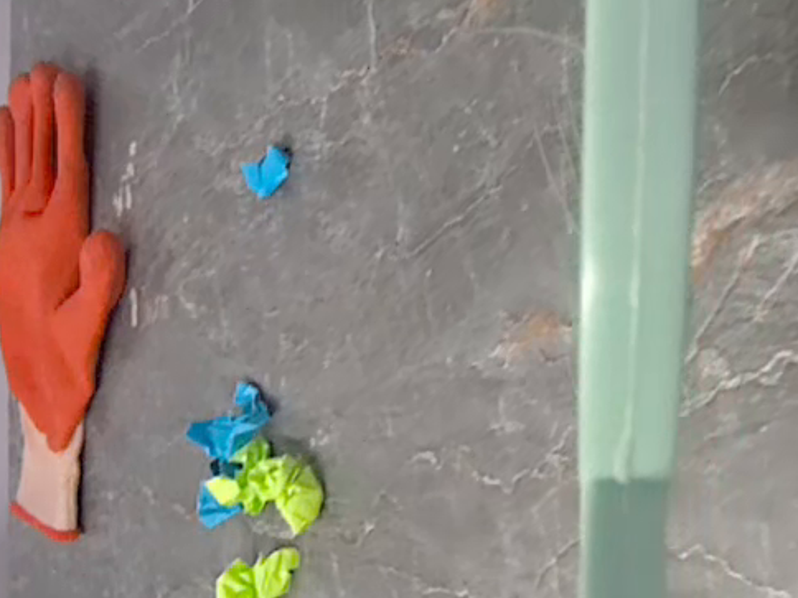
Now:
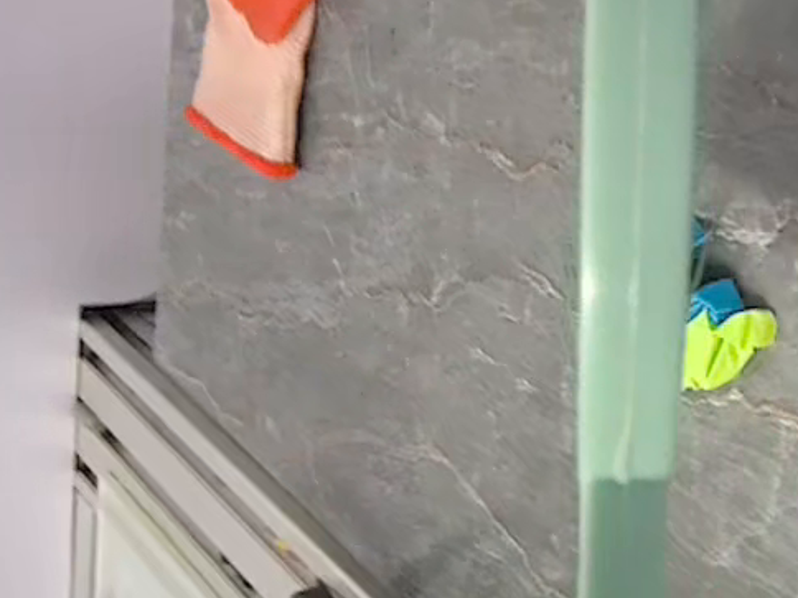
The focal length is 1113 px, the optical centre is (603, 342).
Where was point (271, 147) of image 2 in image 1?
[62, 521]
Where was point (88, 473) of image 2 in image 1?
out of view
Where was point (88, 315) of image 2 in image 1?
out of view
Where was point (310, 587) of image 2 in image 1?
out of view
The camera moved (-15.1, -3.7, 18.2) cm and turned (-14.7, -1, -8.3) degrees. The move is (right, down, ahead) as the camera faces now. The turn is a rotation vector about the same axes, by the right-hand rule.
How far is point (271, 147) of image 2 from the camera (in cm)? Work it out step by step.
In image 1: (62, 521)
Lens distortion: small, but non-square pixels can throw off triangulation
Depth ≈ 39.3 cm
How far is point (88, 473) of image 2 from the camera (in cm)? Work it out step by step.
In image 1: out of view, so can't triangulate
Depth ≈ 57.6 cm
